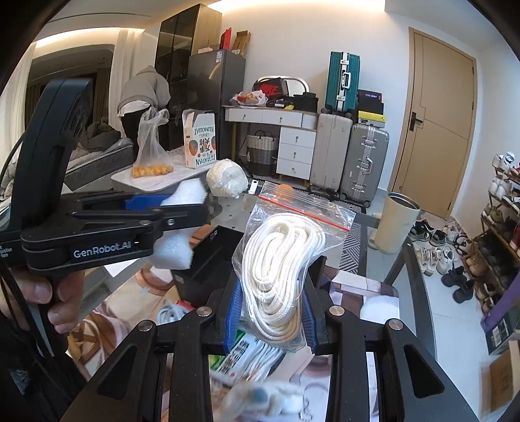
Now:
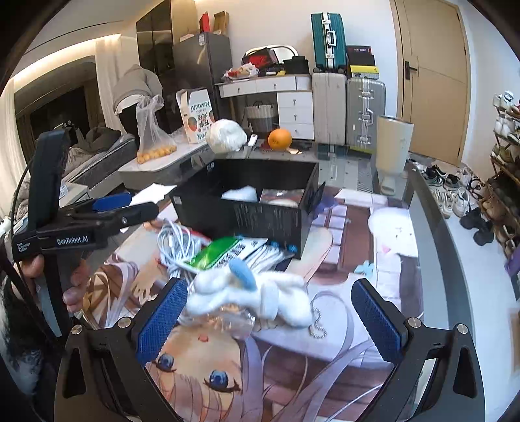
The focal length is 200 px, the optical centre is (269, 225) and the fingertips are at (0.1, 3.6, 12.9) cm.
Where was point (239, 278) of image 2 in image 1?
[254, 396]
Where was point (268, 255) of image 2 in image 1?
[270, 355]
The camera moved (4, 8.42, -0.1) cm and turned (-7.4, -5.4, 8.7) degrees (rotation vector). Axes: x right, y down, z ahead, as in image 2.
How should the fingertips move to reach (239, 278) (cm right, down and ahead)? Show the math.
Match in image 1: (254, 396)
Lens distortion: too large to triangulate
Depth by eye ≈ 13.4 cm
Right of the camera ≈ -2.1 cm
Down from the camera ≈ 3.7 cm
From the fingertips = (right, down, depth) − fingertips = (-2.1, 3.7, 13.4) − (0.1, 3.6, 12.9) = (-2.2, 0.1, 0.5) cm
Is that point where the fingertips would close? maybe
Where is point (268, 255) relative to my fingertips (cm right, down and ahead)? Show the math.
Match in image 1: (270, 355)
Lens distortion: too large to triangulate
Depth by eye ≈ 20.2 cm
Right of the camera = (x − centre x) × depth / focal length = (268 − 269) × 20.2 / 200 = -0.1 cm
Down from the camera = (y − centre y) × depth / focal length = (255 − 225) × 20.2 / 200 = 3.0 cm
From the fingertips = (right, down, depth) − fingertips = (-0.1, 3.0, 20.2) − (0.1, 3.6, 12.9) = (-0.2, -0.6, 7.3) cm
Is that point where the fingertips would close? no
